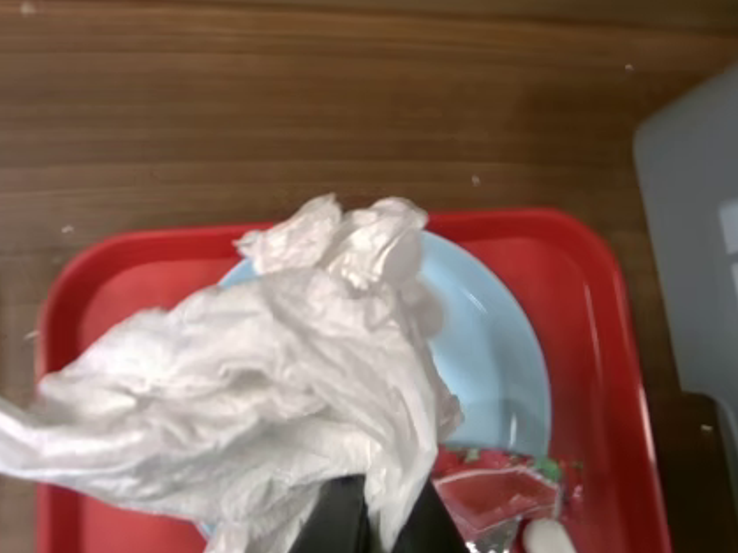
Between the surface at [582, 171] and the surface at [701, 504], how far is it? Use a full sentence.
The actual distance between the surface at [701, 504] and the surface at [582, 171] is close to 20.0 centimetres.
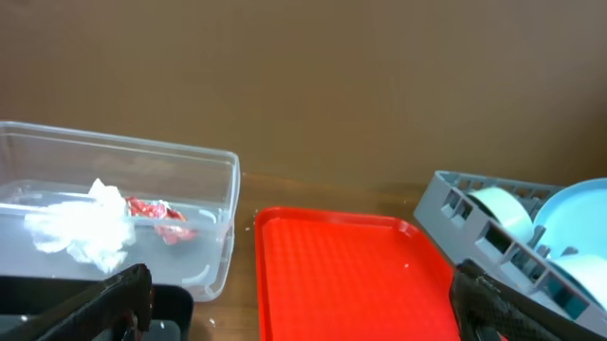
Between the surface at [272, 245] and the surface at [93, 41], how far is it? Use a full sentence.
The actual distance between the surface at [93, 41] and the surface at [272, 245] is close to 44.4 centimetres.
